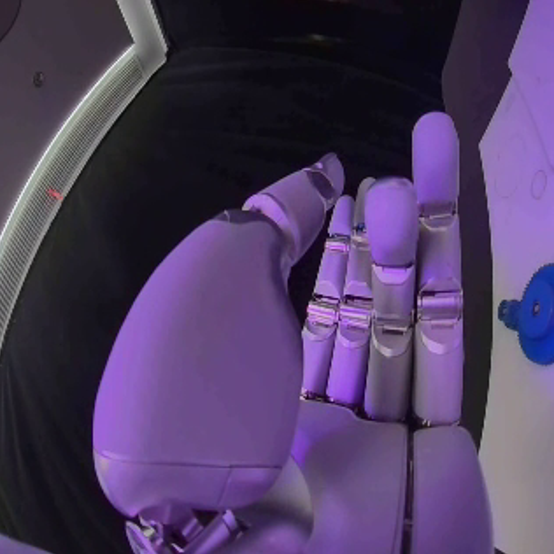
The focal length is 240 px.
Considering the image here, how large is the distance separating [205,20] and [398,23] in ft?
2.982

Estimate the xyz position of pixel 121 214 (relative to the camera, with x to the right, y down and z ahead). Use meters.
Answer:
(-0.578, -0.179, 0.771)

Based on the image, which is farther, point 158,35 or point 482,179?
point 158,35

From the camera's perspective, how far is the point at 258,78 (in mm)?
891

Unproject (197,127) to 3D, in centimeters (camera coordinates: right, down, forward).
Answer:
(-31.9, -47.3, 84.7)

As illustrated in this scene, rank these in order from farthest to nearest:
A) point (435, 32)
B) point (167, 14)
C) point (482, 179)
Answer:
1. point (167, 14)
2. point (435, 32)
3. point (482, 179)

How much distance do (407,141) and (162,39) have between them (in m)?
1.304

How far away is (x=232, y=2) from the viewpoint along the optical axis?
2.637ft

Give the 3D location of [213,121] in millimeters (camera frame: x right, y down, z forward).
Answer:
(-253, -484, 841)

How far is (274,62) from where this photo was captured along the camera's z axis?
2.993 feet

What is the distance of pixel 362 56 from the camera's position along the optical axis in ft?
2.820

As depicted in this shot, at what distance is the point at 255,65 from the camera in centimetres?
92.3

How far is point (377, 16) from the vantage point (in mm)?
691

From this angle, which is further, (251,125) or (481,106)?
(251,125)

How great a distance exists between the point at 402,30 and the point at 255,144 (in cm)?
74.4

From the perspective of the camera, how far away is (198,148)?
0.807 meters

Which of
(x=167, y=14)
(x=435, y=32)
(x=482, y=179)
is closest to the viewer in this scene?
(x=482, y=179)

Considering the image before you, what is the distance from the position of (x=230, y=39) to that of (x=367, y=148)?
86.8 cm

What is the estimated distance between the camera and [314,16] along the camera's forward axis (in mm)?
785

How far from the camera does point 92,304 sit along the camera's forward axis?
2.224 ft

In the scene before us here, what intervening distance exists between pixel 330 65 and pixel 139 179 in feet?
2.896

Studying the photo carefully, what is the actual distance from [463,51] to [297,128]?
57.2 centimetres

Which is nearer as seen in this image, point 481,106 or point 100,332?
point 481,106
